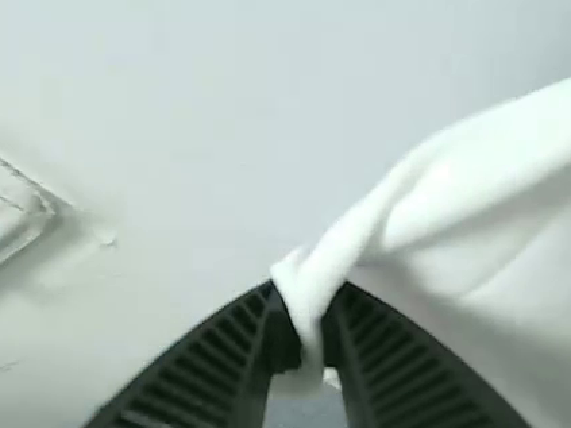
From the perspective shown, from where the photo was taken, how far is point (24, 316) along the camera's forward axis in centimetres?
68.4

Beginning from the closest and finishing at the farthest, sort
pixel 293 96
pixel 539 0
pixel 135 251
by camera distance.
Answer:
pixel 539 0 < pixel 293 96 < pixel 135 251

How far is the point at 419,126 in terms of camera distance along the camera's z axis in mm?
536

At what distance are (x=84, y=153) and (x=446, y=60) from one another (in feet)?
1.07

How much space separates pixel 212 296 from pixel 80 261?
0.449 ft

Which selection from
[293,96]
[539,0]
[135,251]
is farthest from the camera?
[135,251]

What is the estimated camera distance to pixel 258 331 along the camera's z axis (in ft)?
0.37

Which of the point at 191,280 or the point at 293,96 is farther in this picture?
the point at 191,280

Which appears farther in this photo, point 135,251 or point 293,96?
point 135,251

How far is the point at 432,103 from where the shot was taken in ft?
1.71

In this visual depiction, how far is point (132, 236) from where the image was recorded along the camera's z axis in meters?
0.62

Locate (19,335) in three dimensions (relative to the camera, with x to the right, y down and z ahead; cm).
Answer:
(-28.7, 13.1, 70.1)

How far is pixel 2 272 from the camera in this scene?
642 millimetres

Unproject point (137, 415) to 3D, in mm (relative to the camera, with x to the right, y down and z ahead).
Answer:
(-21, 29, 93)

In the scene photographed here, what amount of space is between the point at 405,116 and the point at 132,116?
0.24m

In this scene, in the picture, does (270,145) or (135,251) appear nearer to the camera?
(270,145)

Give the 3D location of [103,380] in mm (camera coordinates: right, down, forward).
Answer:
(-212, 194, 751)

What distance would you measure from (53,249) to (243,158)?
217 millimetres

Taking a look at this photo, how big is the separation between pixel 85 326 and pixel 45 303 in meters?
0.05

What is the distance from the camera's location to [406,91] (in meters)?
0.52

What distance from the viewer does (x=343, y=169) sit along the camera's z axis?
56.6 centimetres

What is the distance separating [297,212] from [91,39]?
239 millimetres

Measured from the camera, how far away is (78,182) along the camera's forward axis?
0.57 metres
